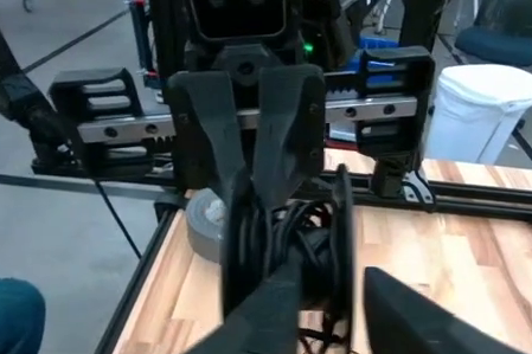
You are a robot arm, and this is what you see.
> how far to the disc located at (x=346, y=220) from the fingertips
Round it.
2cm
